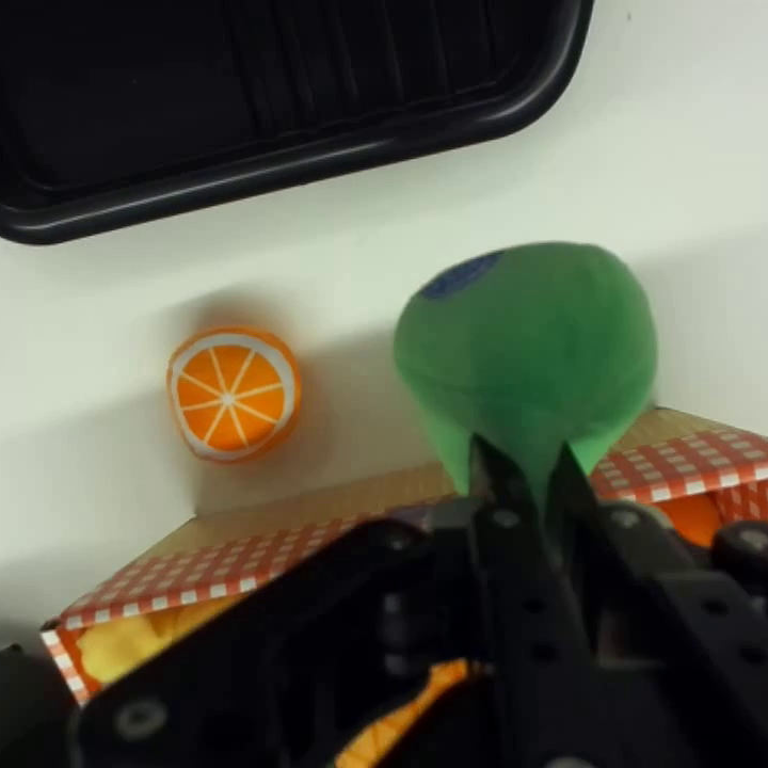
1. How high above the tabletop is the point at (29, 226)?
2.5 cm
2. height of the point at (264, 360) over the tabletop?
3.3 cm
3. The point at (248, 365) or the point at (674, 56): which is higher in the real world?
The point at (248, 365)
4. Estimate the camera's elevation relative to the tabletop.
31.7 cm
